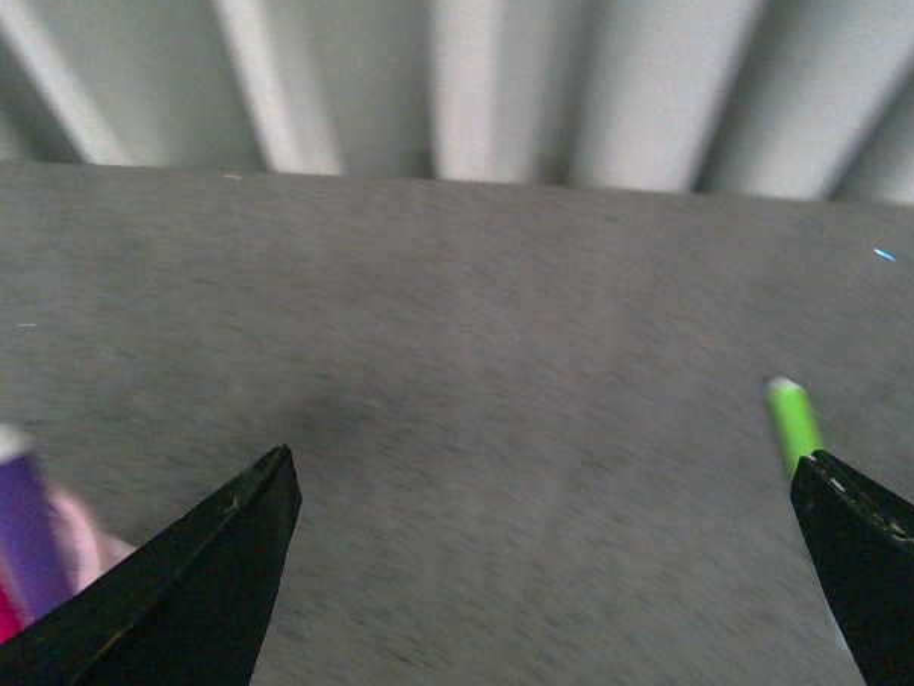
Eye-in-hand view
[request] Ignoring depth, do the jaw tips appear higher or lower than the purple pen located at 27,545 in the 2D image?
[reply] Higher
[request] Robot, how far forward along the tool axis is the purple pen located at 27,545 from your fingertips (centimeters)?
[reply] Approx. 4.2 centimetres
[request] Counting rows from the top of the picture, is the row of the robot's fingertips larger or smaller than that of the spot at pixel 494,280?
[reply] Larger
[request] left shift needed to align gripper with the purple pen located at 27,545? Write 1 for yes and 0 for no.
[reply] 1
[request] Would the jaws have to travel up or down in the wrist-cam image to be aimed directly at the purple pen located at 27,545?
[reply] Down
